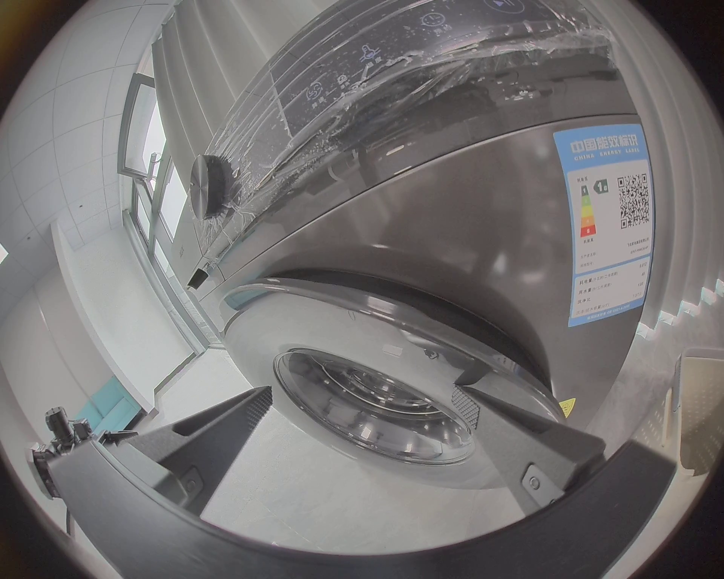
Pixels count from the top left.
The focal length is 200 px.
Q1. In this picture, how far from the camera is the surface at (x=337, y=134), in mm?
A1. 80 mm

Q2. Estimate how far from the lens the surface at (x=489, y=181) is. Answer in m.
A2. 0.07 m

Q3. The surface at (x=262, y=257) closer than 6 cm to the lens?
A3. No

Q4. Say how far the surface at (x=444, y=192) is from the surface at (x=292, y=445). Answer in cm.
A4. 106 cm

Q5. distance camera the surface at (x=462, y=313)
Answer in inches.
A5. 4 in

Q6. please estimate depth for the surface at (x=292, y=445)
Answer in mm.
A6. 717 mm

